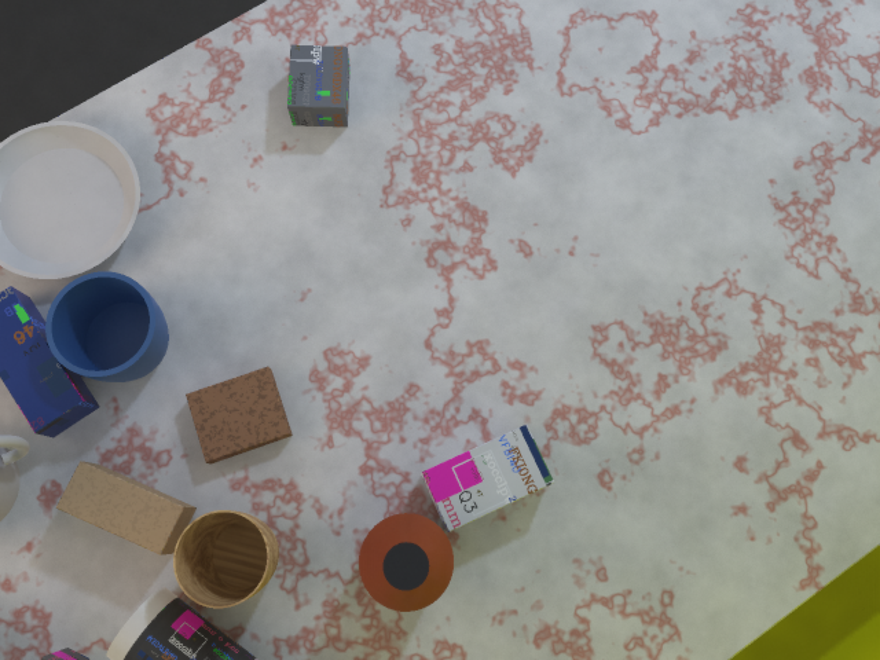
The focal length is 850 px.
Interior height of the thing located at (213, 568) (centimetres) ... 9.8
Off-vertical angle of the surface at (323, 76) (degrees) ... 90
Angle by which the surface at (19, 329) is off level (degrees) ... 0
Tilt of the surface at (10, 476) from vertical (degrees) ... 3
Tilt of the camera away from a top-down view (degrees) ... 13
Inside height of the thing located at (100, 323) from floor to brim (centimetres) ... 6.3
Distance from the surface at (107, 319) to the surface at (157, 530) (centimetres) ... 20.8
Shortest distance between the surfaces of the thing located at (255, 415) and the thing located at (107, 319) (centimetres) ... 3.9
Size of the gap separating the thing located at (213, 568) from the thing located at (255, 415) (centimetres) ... 5.4
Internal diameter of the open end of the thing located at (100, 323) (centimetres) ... 8.3
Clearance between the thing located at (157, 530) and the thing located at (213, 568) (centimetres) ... 2.3
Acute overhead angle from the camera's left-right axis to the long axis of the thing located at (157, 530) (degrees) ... 23
